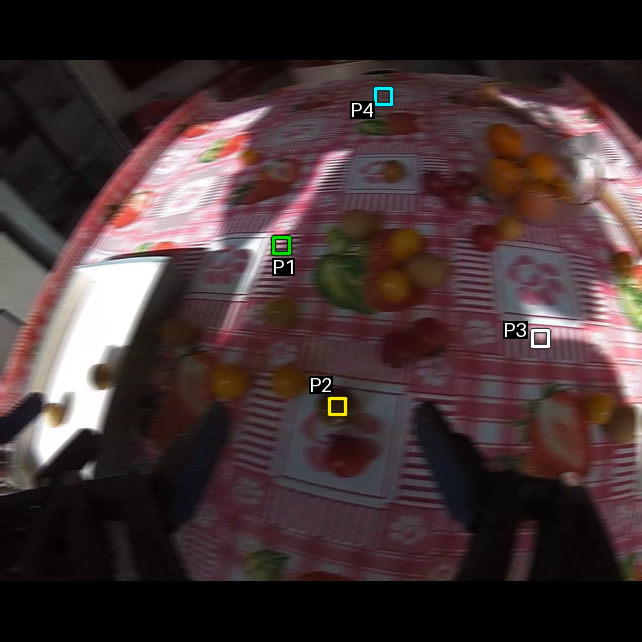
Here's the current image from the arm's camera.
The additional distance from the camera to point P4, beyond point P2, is 21.0 centimetres.
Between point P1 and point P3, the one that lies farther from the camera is point P1.
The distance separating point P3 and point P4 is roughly 42.5 centimetres.
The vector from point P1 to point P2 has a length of 14.9 centimetres.
